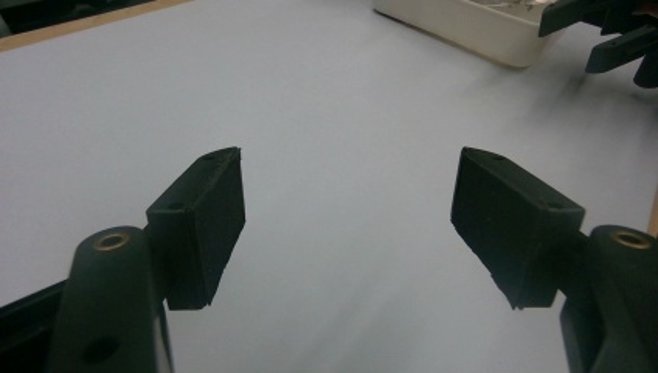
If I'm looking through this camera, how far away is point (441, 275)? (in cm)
approx. 19.4 centimetres

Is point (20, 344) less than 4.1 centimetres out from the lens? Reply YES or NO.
NO

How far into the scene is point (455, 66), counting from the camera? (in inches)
approx. 14.4 inches

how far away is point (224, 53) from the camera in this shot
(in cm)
approx. 34.1 centimetres

